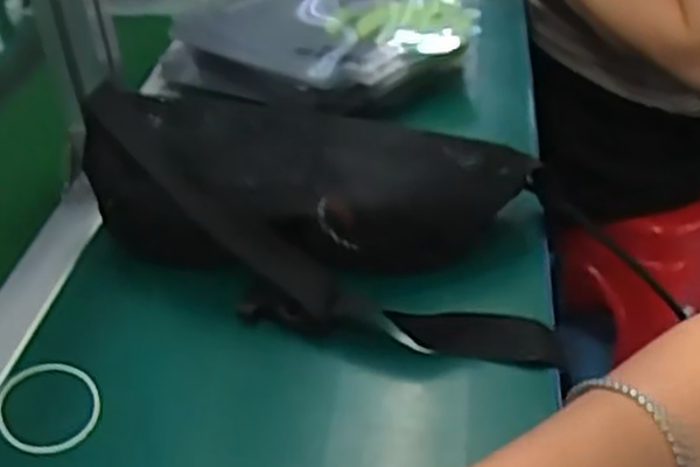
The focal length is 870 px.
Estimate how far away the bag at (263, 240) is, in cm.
52.2
